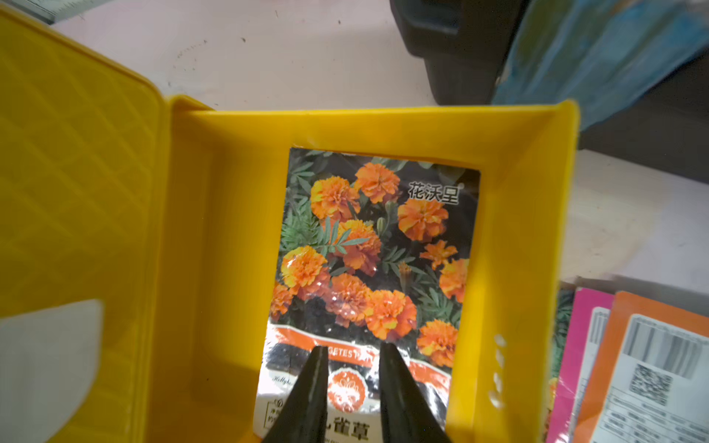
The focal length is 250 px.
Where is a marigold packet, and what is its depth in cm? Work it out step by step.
Position in the image: (380, 217)
Endpoints: (273, 289), (460, 315)
Apparent size = √((460 - 273)² + (315 - 289)²) = 189 px
Physical size ≈ 10.8 cm
Distance = focal length × physical size / apparent size = 250 × 10.8 / 189 = 14.3 cm
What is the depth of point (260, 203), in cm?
16.3
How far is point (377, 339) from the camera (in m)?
0.141
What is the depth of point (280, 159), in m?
0.157
